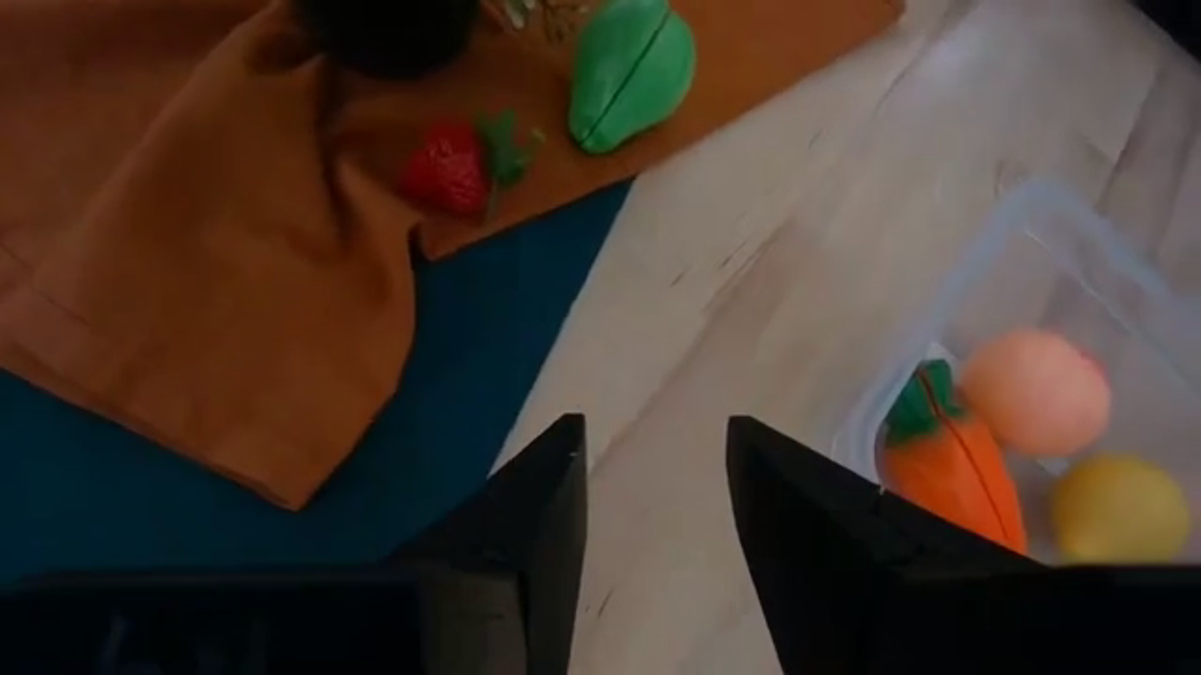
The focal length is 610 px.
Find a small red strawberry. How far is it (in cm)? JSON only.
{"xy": [470, 162], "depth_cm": 20.9}
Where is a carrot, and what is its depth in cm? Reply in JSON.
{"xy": [944, 465], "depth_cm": 21.8}
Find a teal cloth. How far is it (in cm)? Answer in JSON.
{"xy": [109, 505], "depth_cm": 17.2}
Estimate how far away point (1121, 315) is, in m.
0.33
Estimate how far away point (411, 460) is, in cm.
20.0
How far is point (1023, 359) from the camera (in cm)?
24.3
